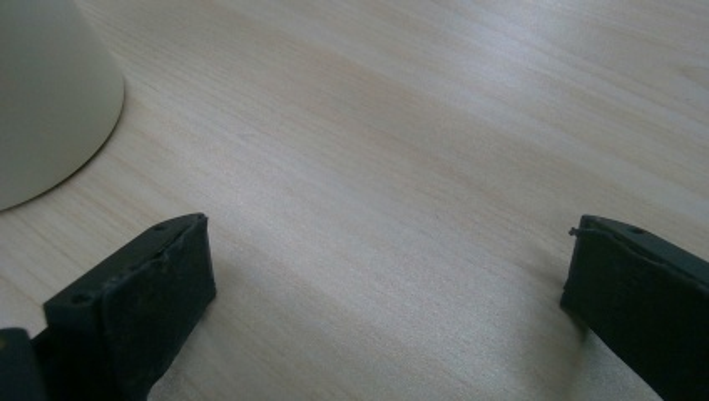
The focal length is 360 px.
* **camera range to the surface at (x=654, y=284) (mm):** 62
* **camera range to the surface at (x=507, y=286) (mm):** 99
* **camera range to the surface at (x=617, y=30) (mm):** 145
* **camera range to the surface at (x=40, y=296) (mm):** 97
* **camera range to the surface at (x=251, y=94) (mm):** 129
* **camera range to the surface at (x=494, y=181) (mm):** 113
